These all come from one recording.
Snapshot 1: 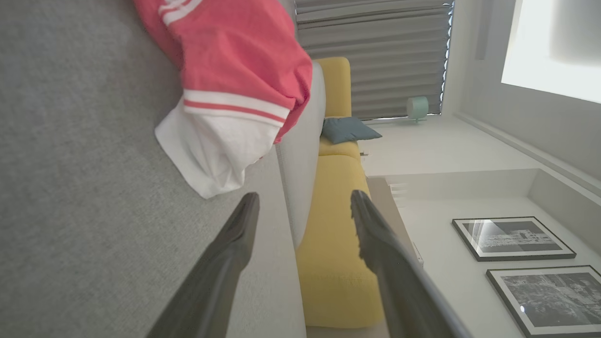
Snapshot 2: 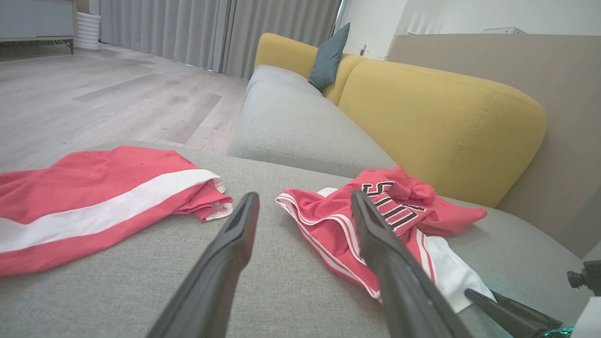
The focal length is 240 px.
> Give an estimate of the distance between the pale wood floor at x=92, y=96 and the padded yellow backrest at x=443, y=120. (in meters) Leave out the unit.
1.93
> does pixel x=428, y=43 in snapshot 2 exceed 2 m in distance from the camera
No.
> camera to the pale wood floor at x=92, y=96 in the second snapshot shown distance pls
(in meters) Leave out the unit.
1.46
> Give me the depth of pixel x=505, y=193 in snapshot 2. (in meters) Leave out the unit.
0.75
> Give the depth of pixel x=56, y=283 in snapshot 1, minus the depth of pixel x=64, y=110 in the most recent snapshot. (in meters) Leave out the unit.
-1.10
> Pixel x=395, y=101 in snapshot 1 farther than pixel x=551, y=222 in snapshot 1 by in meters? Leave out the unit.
2.03
